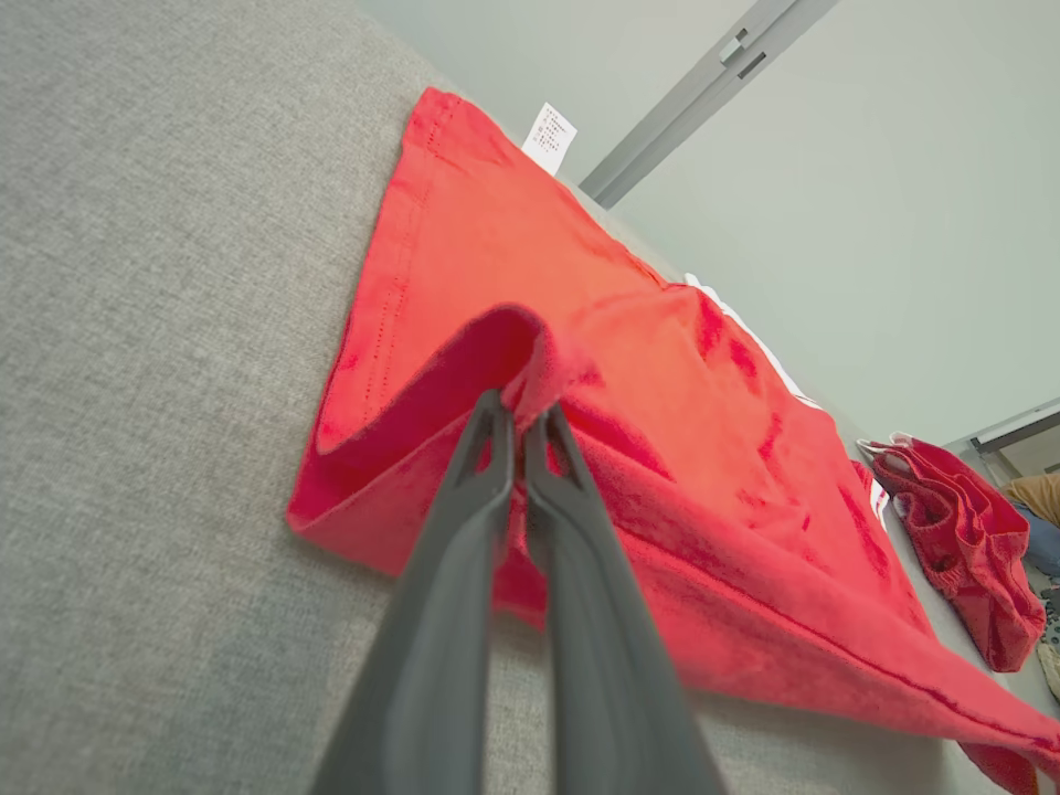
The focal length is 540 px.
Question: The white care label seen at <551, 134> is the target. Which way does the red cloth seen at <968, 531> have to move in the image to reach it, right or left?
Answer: left

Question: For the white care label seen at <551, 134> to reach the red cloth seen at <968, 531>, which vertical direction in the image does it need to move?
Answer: down

